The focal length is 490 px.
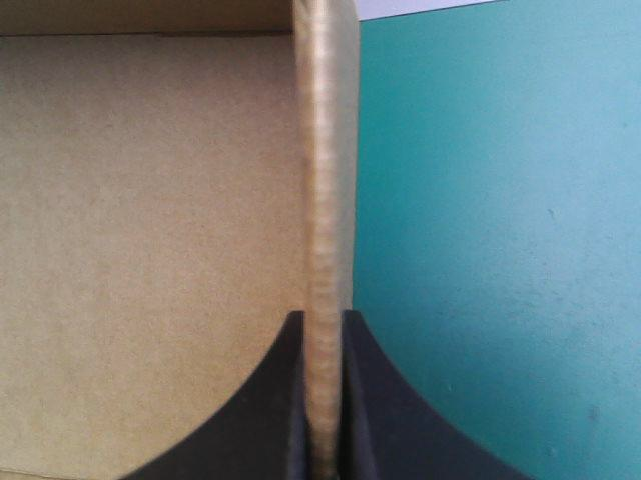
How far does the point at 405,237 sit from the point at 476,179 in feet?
0.254

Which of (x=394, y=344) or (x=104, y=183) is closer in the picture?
(x=104, y=183)

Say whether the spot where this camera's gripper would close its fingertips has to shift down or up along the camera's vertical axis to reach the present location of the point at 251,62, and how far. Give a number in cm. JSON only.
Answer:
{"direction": "up", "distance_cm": 9.0}

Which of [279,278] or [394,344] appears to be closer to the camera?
[279,278]

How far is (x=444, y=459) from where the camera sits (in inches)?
2.51

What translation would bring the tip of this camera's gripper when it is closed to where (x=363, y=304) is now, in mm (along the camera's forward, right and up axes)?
(310, 37, -45)

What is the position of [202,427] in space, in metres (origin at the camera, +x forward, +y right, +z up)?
(0.070, -0.016, -0.030)

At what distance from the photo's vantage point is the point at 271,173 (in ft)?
0.619

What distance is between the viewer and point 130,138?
0.638 feet

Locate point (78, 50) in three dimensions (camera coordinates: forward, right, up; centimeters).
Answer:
(19.4, -9.3, 6.5)

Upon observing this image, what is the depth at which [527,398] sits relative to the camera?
0.350 meters

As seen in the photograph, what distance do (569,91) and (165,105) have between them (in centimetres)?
34.7

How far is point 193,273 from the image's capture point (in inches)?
7.82

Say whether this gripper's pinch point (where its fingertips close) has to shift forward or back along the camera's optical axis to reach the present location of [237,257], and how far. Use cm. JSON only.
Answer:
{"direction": "forward", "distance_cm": 7.3}

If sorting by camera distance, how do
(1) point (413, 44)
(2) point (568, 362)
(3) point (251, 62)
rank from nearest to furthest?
(3) point (251, 62) < (2) point (568, 362) < (1) point (413, 44)

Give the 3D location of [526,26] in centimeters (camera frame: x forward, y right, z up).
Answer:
(44.8, 18.5, 17.1)

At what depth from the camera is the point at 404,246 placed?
1.416 feet

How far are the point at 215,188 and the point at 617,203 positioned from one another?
1.016ft

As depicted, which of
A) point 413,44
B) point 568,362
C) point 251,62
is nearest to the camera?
point 251,62

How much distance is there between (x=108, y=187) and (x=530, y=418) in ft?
1.024

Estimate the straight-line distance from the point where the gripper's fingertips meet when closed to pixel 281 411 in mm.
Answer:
47

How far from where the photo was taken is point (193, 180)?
0.633ft

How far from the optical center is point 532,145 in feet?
1.337

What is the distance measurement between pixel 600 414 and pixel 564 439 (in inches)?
1.13

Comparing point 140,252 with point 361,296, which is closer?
point 140,252

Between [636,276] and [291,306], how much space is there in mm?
273

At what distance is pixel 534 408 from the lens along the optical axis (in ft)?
1.136
